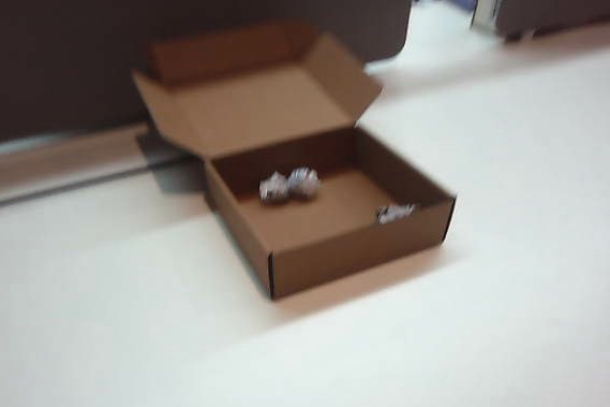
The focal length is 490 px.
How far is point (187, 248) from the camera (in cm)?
53.9
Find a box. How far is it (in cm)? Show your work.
Pixel: (263, 99)
Opposite edges: (211, 200), (381, 86)
Apparent size = √((381 − 211)² + (200 − 86)²) = 205 px
Actual size ≈ 26.1 cm
Distance = focal length × actual size / apparent size = 490 × 26.1 / 205 = 62.4 cm
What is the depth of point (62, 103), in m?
0.694
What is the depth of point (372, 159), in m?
0.613
